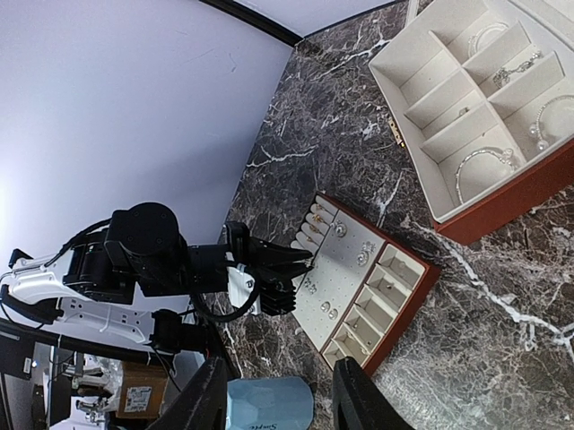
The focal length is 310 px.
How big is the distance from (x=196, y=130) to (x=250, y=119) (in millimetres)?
144

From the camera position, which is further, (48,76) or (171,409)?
(48,76)

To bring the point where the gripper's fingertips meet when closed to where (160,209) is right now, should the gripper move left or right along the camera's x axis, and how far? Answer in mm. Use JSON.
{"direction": "left", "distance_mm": 111}

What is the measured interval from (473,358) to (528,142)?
0.187 metres

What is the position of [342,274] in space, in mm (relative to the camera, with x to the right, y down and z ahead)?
(71, 65, 333)

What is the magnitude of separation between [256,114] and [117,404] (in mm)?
986

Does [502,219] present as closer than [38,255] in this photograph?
Yes

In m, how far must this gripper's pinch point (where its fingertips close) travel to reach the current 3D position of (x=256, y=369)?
0.422

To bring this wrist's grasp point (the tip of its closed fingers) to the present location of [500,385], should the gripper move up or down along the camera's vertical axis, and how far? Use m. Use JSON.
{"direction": "down", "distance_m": 0.080}

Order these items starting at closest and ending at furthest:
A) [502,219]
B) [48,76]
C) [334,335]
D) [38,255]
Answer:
[502,219] → [334,335] → [48,76] → [38,255]

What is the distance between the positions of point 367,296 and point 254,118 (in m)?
0.602

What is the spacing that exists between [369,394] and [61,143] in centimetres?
77.3

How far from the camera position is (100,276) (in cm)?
29.1

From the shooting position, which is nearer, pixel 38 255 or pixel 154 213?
pixel 154 213

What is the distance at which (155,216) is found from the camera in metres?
0.268

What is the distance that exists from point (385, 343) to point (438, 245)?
10.6 centimetres

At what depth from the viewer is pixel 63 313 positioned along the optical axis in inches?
16.77

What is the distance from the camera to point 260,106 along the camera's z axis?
77.2 cm

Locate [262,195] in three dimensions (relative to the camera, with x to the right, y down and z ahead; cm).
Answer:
(-3.3, -4.1, 62.2)

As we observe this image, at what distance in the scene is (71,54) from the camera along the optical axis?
539 mm

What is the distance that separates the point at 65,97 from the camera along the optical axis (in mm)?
561

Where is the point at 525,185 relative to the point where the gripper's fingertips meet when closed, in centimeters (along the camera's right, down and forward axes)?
(17.0, -7.3, 7.0)

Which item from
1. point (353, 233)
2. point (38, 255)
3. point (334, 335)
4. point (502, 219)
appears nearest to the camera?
point (502, 219)

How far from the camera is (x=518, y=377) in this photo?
16.0 cm

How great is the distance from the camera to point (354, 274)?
31.8 centimetres

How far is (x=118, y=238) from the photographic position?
0.248 meters

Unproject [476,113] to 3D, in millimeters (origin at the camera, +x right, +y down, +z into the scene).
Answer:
(174, -90, 221)
